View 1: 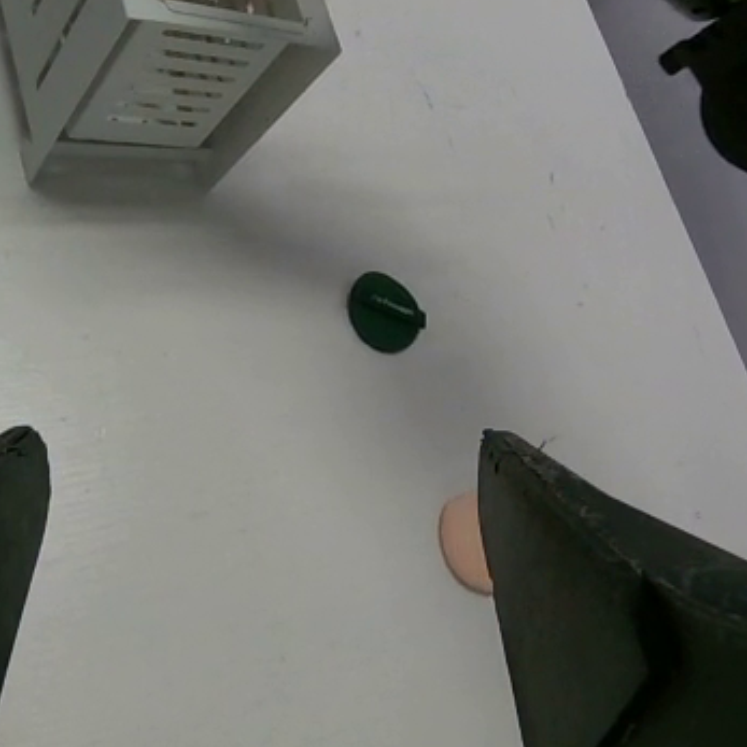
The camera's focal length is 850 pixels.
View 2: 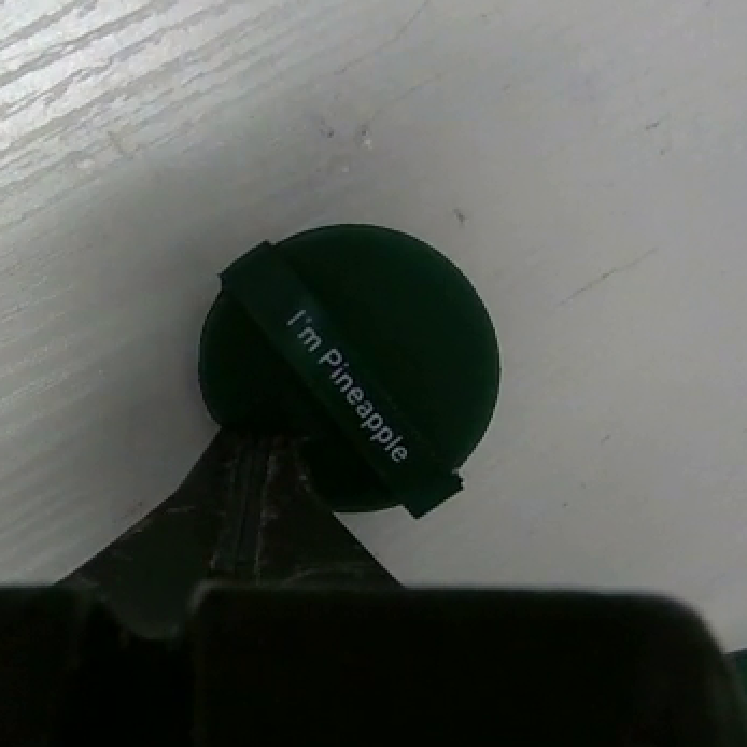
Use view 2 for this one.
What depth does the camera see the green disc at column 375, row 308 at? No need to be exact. 14cm
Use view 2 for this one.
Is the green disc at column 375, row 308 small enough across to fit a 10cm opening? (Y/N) Y
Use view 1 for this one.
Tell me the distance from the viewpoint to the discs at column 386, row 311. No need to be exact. 51cm
